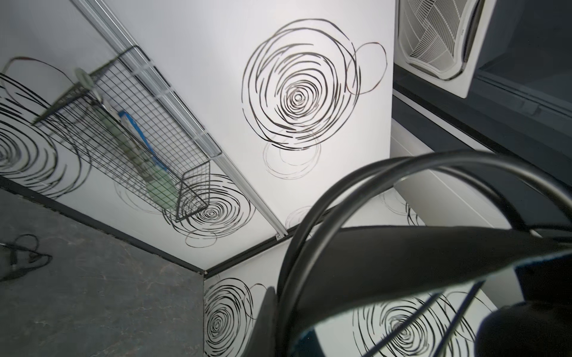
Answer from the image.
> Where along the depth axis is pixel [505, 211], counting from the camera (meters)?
0.098
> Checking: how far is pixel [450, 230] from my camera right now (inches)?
3.5
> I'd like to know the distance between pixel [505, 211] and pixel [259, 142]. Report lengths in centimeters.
53.5
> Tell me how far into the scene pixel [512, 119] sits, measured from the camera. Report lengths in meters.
1.673
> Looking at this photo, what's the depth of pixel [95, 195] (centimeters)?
56.0
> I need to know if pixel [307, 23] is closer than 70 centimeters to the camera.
Yes
